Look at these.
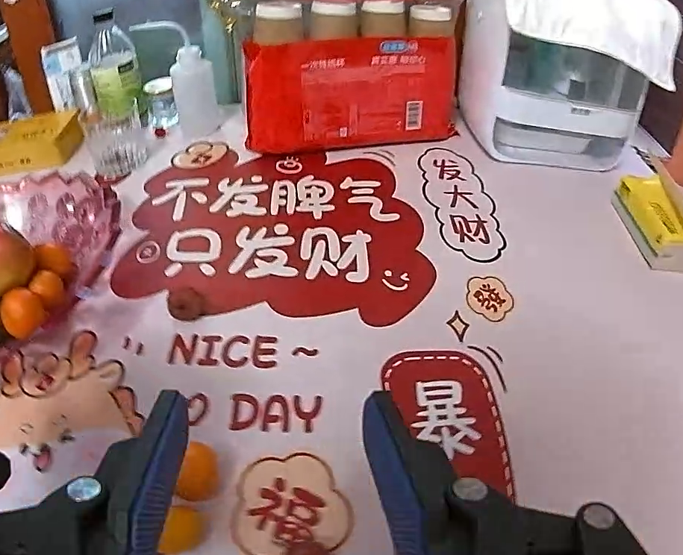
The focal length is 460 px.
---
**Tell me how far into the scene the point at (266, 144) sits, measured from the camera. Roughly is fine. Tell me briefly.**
Approximately 22 inches.

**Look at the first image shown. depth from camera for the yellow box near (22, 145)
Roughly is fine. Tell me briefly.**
I'd say 21 inches.

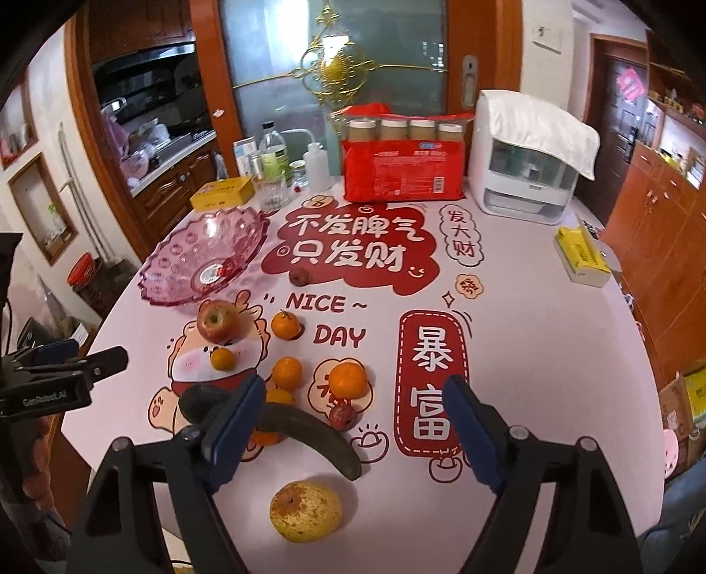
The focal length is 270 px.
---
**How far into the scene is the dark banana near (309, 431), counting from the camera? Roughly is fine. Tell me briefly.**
About 10 inches from the camera.

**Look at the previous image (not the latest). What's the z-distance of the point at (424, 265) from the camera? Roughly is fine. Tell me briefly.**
Roughly 18 inches from the viewpoint.

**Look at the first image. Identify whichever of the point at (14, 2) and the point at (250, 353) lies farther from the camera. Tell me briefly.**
I'd go with the point at (14, 2).

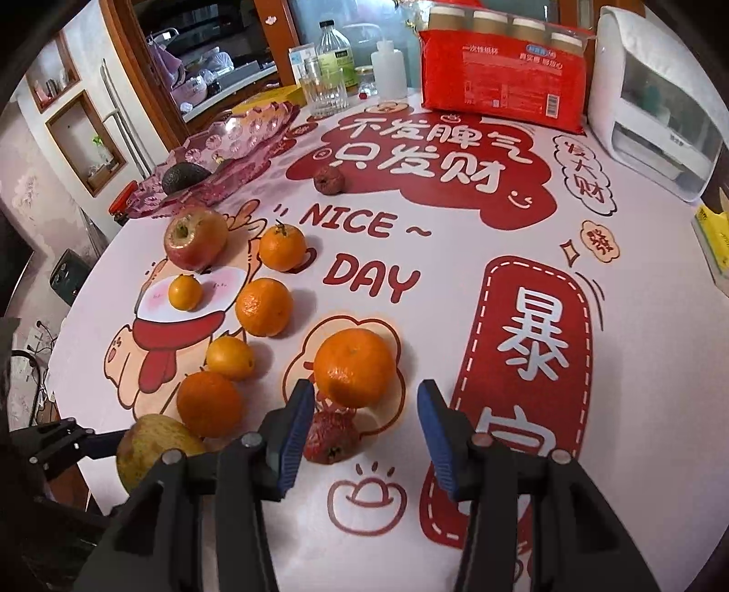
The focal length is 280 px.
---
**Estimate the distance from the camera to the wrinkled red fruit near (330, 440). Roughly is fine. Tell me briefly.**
That's 5 inches.

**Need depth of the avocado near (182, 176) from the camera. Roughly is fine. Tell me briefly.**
11 inches, roughly.

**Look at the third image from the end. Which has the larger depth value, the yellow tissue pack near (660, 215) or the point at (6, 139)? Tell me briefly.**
The point at (6, 139) is more distant.

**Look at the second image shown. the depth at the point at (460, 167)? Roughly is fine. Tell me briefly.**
I'd say 21 inches.

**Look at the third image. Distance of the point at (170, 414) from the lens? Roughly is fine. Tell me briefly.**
The depth is 7 inches.

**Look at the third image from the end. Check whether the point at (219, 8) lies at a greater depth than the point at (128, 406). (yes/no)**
yes

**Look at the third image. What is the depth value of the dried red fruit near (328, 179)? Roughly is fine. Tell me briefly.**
10 inches from the camera.

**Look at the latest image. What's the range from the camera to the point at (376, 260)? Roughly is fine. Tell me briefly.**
9 inches from the camera.

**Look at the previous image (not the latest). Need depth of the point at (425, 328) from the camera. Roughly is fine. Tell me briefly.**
Close to 15 inches.

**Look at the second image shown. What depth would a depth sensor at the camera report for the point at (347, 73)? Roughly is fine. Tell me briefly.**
Estimated at 20 inches.

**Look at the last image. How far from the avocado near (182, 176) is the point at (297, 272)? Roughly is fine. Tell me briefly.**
Roughly 10 inches.

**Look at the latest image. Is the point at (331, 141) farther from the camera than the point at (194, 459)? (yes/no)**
yes

